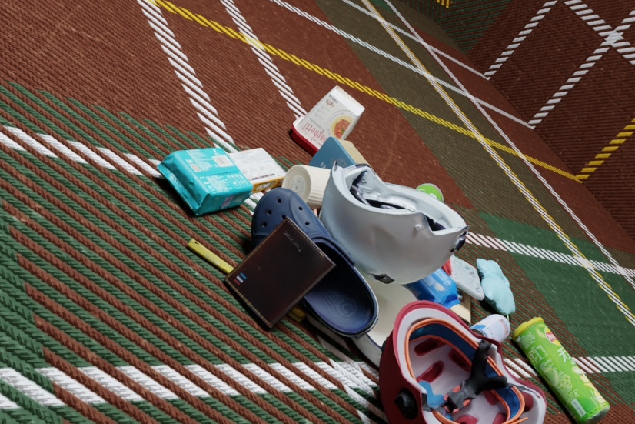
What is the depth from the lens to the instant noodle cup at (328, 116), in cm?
145.7
